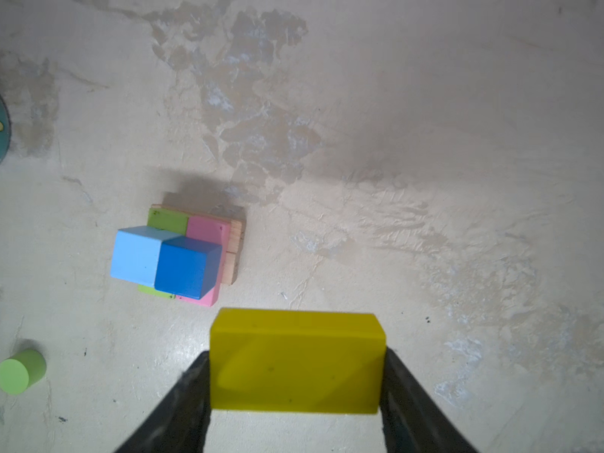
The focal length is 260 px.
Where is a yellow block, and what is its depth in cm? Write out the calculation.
Location: (290, 361)
Endpoints: (209, 358), (383, 365)
Apparent size = √((383 - 209)² + (365 - 358)²) = 174 px
True size ≈ 6.0 cm
Distance from the camera = focal length × true size / apparent size = 260 × 6.0 / 174 = 9.0 cm
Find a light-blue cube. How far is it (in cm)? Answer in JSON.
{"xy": [137, 249], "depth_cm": 16.1}
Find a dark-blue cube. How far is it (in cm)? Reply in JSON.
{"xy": [190, 258], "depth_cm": 15.9}
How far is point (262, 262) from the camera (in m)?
0.22
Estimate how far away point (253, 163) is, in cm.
21.3
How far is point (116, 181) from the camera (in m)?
0.22
